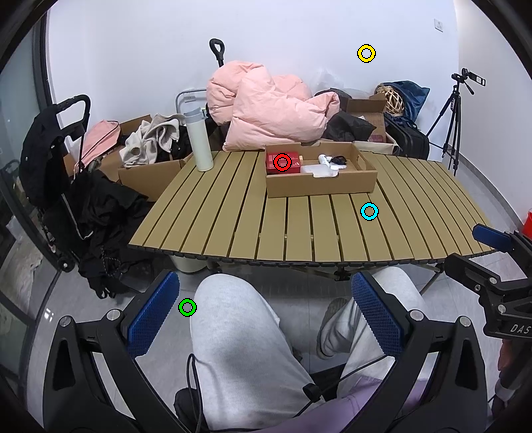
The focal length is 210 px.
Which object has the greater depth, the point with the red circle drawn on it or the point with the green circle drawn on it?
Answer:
point with the green circle drawn on it
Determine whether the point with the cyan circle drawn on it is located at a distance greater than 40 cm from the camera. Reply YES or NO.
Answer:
YES
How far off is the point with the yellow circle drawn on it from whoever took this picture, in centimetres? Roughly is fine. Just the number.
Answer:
83
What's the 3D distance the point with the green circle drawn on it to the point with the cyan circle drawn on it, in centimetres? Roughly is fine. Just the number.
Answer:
82
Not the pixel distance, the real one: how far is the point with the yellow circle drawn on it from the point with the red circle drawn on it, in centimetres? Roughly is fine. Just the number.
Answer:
99
